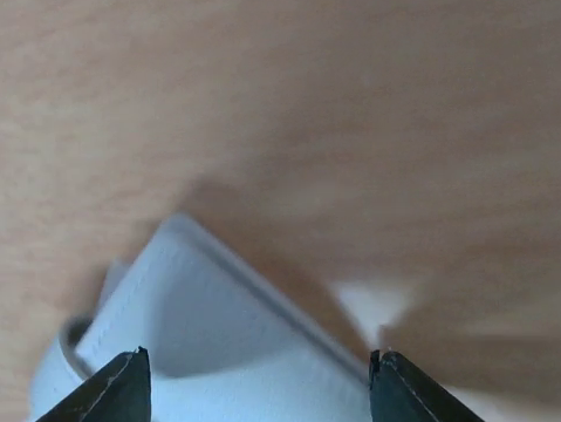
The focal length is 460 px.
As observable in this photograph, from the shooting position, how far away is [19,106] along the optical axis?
0.368 feet

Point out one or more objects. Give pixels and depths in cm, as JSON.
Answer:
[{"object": "holder", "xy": [238, 416], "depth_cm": 10.7}]

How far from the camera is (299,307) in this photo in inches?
4.04

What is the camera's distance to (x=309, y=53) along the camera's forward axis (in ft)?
0.275

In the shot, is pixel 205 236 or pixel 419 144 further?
pixel 205 236

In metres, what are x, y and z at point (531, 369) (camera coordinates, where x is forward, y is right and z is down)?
(0.089, 0.048, 0.030)

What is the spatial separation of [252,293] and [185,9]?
6.0 cm

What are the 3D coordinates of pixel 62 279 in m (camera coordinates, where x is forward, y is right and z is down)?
(0.128, -0.062, 0.020)

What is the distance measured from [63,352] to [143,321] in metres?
0.025

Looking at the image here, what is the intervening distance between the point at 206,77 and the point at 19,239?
0.079 m

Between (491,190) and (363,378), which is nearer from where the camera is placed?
(491,190)

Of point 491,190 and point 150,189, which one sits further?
point 150,189

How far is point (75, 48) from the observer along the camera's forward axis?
0.331ft

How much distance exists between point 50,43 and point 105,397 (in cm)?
7.9

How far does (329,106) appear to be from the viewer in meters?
0.086

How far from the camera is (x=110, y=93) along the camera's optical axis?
0.102 m

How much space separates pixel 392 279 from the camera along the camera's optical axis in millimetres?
93

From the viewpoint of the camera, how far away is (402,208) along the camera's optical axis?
0.287 feet
